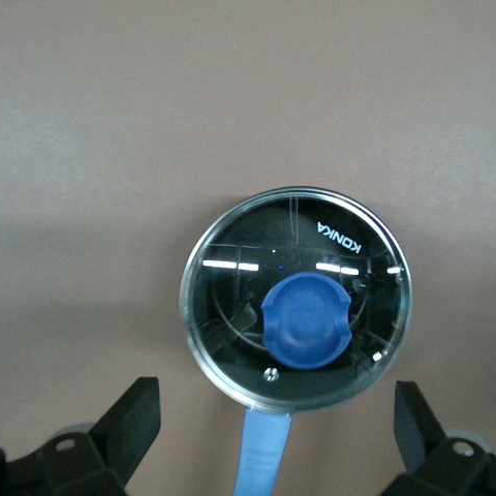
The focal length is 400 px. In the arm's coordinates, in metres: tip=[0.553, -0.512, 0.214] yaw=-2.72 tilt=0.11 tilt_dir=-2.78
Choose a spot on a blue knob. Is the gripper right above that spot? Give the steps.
Blue knob: pixel (304, 321)
Going straight down, the gripper lands at: (271, 339)
Offset right in the image ~ 0.021 m
Offset up in the image ~ 0.009 m
Image right, in the arm's axes = (cos(yaw), sin(yaw)) = (cos(-2.72), sin(-2.72)) = (-0.912, -0.409)
Image up, in the arm's axes = (-sin(yaw), cos(yaw)) = (0.409, -0.912)
Move = offset right * image right + offset up * image up = 0.021 * (-0.912, -0.409) + 0.009 * (0.409, -0.912) = (-0.015, -0.017) m
New position = tip + move = (0.553, -0.512) + (-0.015, -0.017) = (0.538, -0.529) m
Distance to move = sqrt((-0.015)**2 + (-0.017)**2) = 0.023 m
Lined up (within 0.02 m)? 0.023 >= 0.02, so no
